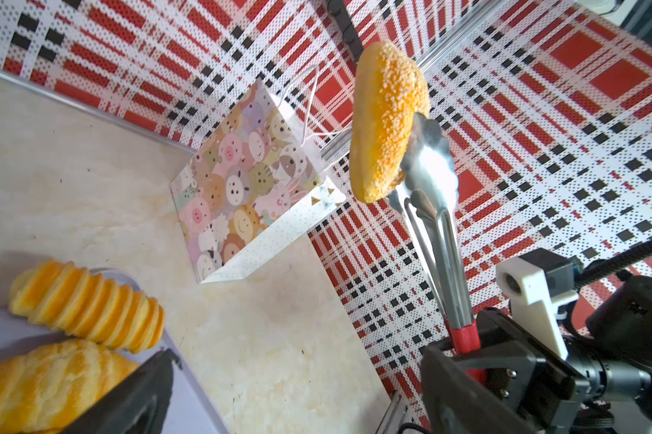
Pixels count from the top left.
**Question:** What is the projected distance from the fingertips to the lilac tray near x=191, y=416 along the approach direction? I need it in centimeters.
**Answer:** 11.9 cm.

**Question:** To line the hand up with the lilac tray, how far left or right, and how far up or down? I need it in centimeters.
**Answer:** Left by 12.7 cm and down by 25.5 cm.

